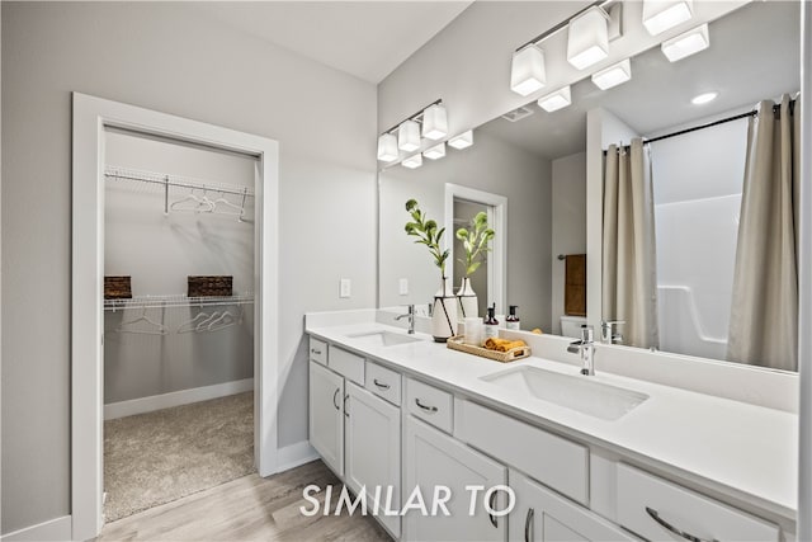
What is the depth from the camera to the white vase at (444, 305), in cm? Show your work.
Opposite edges: (443, 276), (445, 342)
Real span across the view ~ 34.6 cm
Span in the image = sqrt((445 - 443)**2 + (342 - 276)**2) = 66 px
Focal length ~ 370 px
Distance = focal length * real span / span in the image = 370 * 34.6 / 66 = 194.0 cm
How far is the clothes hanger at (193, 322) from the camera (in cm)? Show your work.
Opposite edges: (178, 333), (208, 314)
Real span across the view ~ 32.2 cm
Span in the image = sqrt((208 - 178)**2 + (333 - 314)**2) = 36 px
Distance = focal length * real span / span in the image = 370 * 32.2 / 36 = 330.9 cm
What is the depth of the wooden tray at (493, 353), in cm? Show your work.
Opposite edges: (447, 348), (531, 352)
Real span across the view ~ 35.5 cm
Span in the image = sqrt((531 - 447)**2 + (352 - 348)**2) = 84 px
Distance = focal length * real span / span in the image = 370 * 35.5 / 84 = 156.4 cm
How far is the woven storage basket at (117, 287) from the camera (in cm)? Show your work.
Opposite edges: (103, 287), (131, 287)
Real span across the view ~ 21.2 cm
Span in the image = 131 - 103 = 28 px
Distance = focal length * real span / span in the image = 370 * 21.2 / 28 = 280.1 cm
